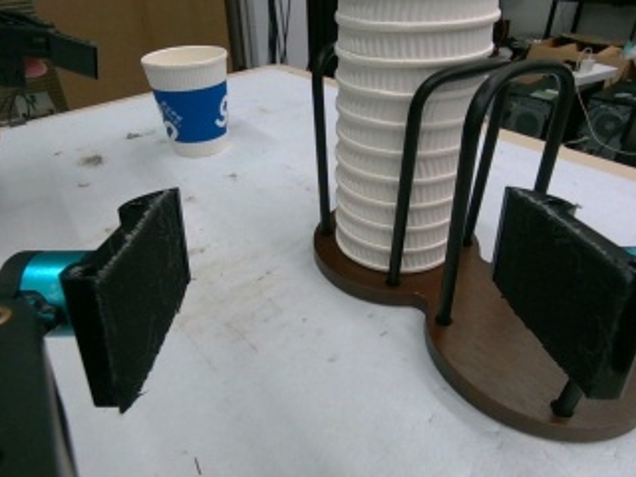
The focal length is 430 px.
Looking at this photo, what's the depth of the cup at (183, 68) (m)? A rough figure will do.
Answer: 0.38 m or so.
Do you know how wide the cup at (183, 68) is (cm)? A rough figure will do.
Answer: Close to 6 cm.
